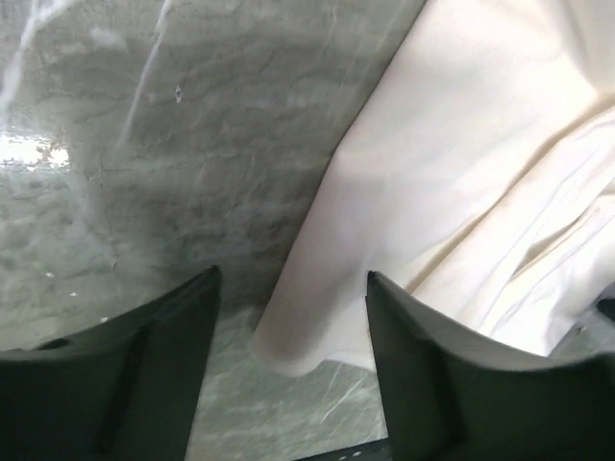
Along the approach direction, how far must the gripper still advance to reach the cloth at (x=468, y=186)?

Estimated 47mm.

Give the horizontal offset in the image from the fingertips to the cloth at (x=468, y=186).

Close to 81mm right.

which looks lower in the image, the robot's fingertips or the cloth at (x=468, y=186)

In the image, the robot's fingertips appear lower than the cloth at (x=468, y=186).

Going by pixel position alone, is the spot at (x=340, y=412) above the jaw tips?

No.

